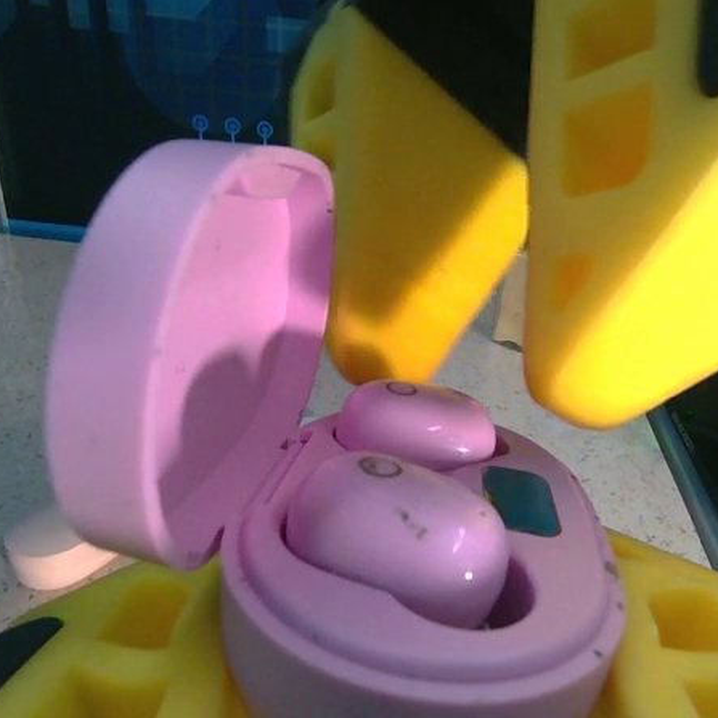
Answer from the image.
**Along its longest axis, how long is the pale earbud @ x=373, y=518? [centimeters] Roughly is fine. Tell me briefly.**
Around 2 cm, longest side.

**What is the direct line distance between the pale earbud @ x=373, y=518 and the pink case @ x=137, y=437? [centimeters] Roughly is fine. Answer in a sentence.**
My estimate is 2 cm.

